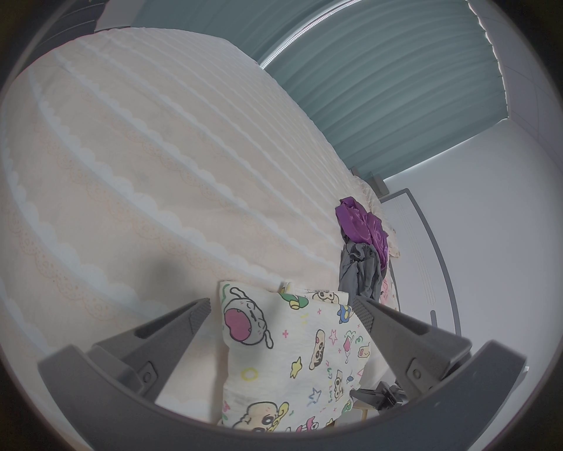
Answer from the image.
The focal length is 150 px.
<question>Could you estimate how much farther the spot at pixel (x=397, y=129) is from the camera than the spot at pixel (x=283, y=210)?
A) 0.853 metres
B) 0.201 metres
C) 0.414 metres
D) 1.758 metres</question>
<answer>A</answer>
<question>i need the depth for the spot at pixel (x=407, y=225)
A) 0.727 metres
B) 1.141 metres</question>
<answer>B</answer>
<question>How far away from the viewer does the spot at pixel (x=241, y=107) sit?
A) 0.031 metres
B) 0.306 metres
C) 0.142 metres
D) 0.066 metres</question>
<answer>B</answer>
